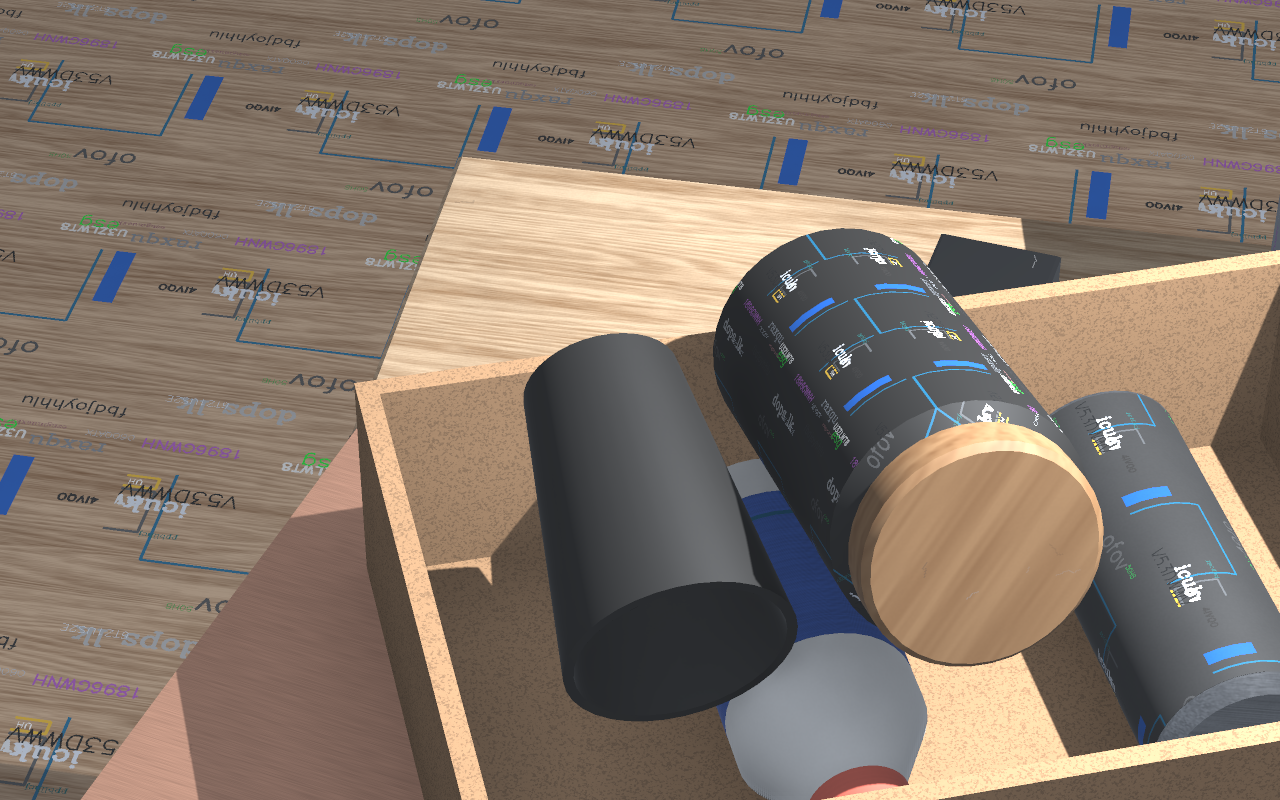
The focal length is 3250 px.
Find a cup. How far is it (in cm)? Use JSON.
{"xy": [646, 538], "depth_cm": 86.7}
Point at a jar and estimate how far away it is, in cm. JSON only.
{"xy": [907, 448], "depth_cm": 84.1}
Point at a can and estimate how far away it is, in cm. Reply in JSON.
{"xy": [1169, 580], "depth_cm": 93.0}
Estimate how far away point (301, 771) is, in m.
0.95
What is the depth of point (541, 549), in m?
1.02
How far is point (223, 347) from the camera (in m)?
2.16
